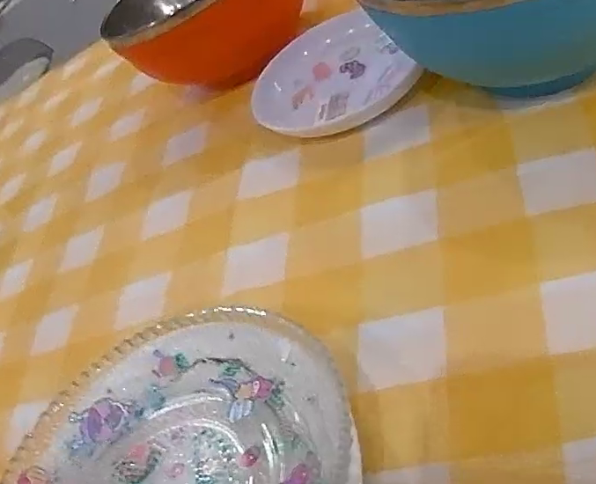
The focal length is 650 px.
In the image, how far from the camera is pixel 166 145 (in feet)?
1.254

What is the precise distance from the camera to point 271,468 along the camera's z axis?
0.178 meters

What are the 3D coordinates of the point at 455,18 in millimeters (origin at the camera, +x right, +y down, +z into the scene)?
(51, -77, 209)

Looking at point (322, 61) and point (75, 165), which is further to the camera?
point (75, 165)

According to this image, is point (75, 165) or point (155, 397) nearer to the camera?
point (155, 397)

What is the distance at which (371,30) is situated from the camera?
34.0 centimetres

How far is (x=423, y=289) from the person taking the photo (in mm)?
221

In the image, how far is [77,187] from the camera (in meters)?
0.412

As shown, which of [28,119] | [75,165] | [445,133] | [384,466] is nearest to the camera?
[384,466]

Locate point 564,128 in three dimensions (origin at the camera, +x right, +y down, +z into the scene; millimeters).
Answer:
(101, -46, 236)

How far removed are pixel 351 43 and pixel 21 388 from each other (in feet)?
0.810

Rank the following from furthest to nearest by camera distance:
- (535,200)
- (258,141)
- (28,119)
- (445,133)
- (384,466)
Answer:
1. (28,119)
2. (258,141)
3. (445,133)
4. (535,200)
5. (384,466)

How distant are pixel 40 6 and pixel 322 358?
187.9 centimetres

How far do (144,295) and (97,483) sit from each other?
4.21 inches

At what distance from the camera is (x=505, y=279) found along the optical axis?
0.207 metres

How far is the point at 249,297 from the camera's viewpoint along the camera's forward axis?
261mm

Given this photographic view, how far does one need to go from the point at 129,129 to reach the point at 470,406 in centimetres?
31.4

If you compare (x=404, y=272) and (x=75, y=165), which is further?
(x=75, y=165)

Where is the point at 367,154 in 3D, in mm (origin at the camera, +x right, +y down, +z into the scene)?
(30, -38, 283)

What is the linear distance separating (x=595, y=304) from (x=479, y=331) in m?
0.038

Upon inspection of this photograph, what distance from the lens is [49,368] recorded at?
0.998 ft

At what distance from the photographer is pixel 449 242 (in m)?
0.229

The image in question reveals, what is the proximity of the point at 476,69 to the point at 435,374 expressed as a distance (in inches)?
4.46
